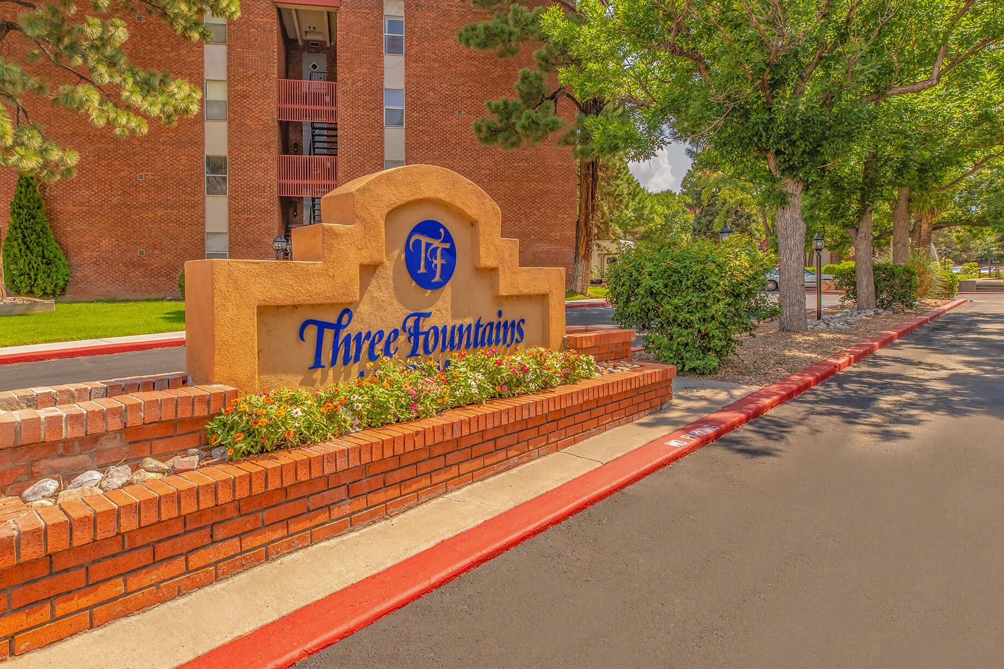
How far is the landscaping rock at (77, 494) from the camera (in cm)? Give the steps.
Edges: (57, 500), (101, 490)
True size ~ 24.1 cm
Size in pixels = sqrt((101 - 57)**2 + (500 - 490)**2) = 45 px
Focal length ~ 590 px
Depth = focal length * true size / size in pixels = 590 * 24.1 / 45 = 316.0 cm
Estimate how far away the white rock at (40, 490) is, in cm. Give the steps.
Edges: (21, 494), (59, 487)
True size ~ 20.8 cm
Size in pixels = sqrt((59 - 21)**2 + (494 - 487)**2) = 39 px
Depth = focal length * true size / size in pixels = 590 * 20.8 / 39 = 314.7 cm
